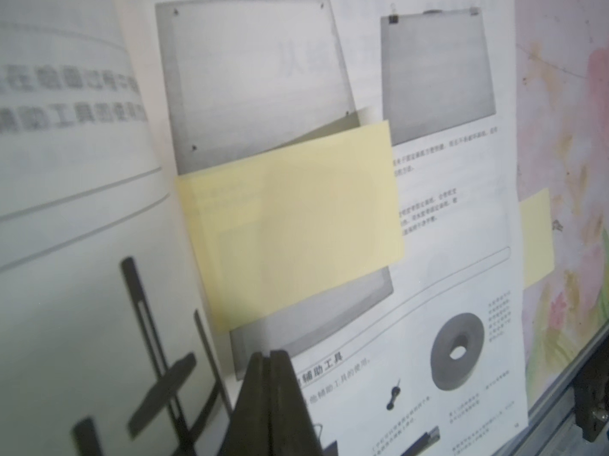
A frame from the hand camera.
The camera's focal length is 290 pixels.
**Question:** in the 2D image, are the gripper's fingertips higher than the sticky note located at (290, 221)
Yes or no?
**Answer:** no

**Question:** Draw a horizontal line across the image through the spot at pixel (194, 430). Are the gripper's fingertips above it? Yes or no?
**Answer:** yes

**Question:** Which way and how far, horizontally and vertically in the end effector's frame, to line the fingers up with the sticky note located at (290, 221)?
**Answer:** right 0.8 centimetres / up 3.4 centimetres

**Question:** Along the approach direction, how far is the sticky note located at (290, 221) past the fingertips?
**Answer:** approx. 3.3 centimetres

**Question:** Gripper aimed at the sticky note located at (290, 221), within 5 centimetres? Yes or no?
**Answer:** yes

